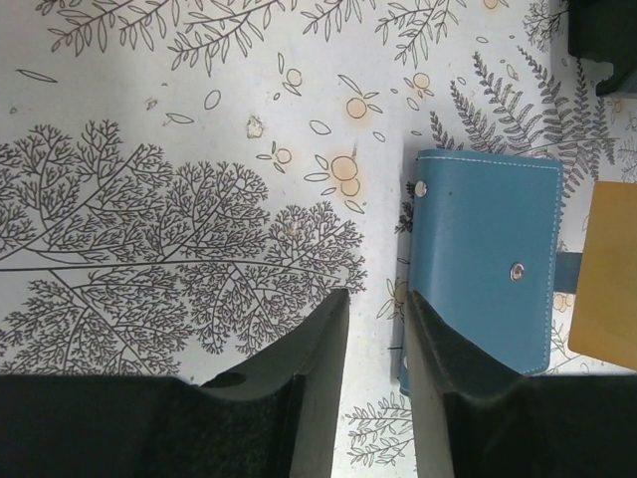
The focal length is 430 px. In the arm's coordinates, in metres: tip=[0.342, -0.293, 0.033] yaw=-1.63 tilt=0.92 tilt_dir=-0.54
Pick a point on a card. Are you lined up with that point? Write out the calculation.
Card: at (636, 269)
Where the gripper would land if it went straight down: (343, 285)
Gap right in the picture ~ 0.119 m
Gap up in the picture ~ 0.004 m
Picture right, in the arm's axes = (cos(yaw), sin(yaw)) = (cos(-1.63), sin(-1.63)) = (-0.059, -0.998)
Picture up, in the arm's axes = (-sin(yaw), cos(yaw)) = (0.998, -0.059)
Move = gap right * picture right + gap up * picture up = 0.119 * (-0.059, -0.998) + 0.004 * (0.998, -0.059) = (-0.003, -0.119) m
Goal = tip + move = (0.342, -0.293) + (-0.003, -0.119) = (0.339, -0.412) m
Length of the move = sqrt((-0.003)**2 + (-0.119)**2) = 0.119 m
Lined up (within 0.02 m)? 0.119 >= 0.02, so no
